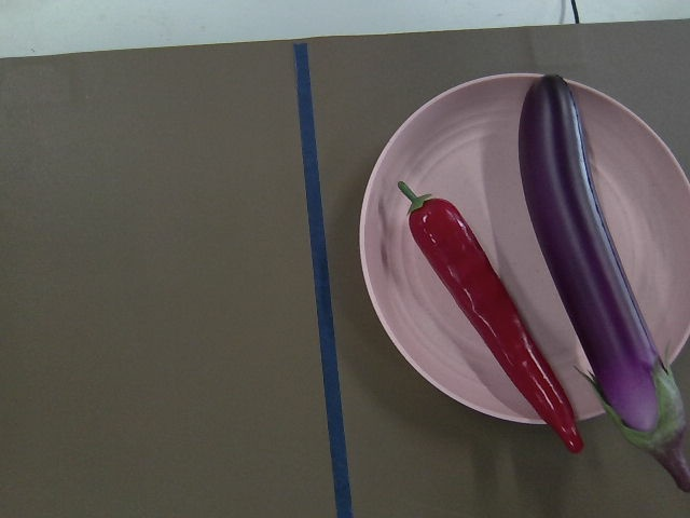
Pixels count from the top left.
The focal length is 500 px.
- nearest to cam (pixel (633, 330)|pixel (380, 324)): Pixel (633, 330).
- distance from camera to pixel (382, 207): 329 millimetres.
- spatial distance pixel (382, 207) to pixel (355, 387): 119 millimetres.
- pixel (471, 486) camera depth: 324 millimetres.
